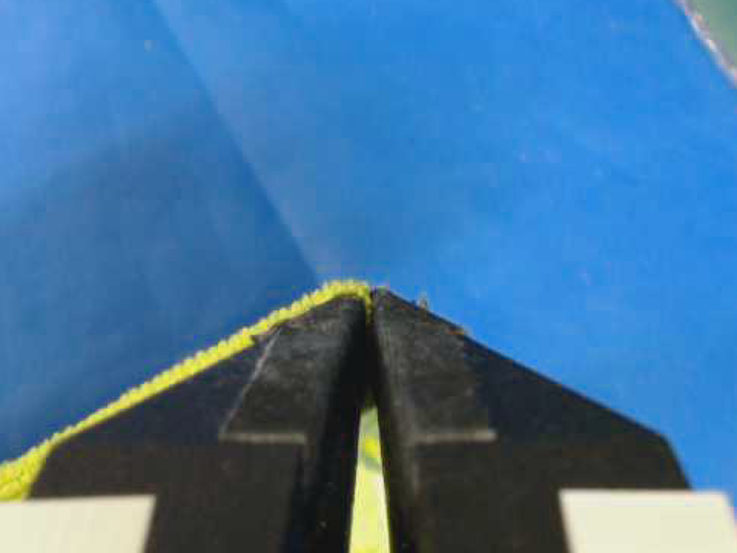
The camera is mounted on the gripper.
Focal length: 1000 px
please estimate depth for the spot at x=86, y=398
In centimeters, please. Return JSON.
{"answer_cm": 30.1}

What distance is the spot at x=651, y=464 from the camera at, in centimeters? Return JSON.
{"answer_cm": 8.2}

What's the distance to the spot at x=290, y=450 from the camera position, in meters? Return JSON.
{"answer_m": 0.086}

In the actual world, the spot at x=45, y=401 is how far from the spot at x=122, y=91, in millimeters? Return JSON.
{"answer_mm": 103}

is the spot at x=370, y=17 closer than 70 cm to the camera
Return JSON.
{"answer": true}

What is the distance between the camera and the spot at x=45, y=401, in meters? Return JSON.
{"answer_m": 0.300}

